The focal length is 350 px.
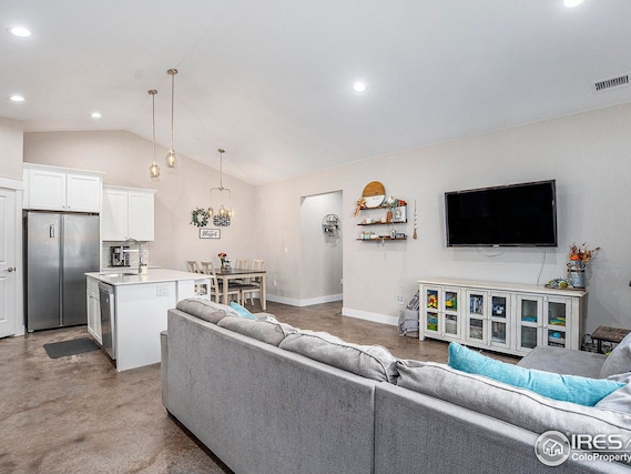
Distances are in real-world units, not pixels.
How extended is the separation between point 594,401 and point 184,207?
7242 mm

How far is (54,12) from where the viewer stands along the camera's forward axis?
2.81 meters

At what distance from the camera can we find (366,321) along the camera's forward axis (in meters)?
5.66

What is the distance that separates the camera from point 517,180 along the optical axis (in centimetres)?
416

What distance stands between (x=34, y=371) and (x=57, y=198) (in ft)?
9.27

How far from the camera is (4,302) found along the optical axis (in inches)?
187

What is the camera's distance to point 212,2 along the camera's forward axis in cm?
293

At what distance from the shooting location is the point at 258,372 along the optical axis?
1657 mm

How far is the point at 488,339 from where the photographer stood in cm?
400

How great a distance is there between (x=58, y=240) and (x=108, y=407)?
3564mm

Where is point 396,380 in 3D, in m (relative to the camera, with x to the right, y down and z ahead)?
(0.29, 0.51, 1.27)

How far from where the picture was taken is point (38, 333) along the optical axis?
16.4ft

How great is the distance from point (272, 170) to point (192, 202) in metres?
1.86

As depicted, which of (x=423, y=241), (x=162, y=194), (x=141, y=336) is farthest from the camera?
(x=162, y=194)

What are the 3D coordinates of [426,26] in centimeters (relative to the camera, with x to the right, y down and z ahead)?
(91, -174, 292)

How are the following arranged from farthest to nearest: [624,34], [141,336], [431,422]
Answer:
[141,336] → [624,34] → [431,422]

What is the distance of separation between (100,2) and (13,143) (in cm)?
324

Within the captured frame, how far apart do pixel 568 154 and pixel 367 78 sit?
7.59ft

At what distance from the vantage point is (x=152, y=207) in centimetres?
656

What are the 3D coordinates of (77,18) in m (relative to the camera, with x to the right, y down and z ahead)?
(-1.96, -1.80, 2.92)

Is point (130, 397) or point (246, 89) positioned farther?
point (246, 89)

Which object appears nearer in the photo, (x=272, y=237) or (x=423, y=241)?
(x=423, y=241)
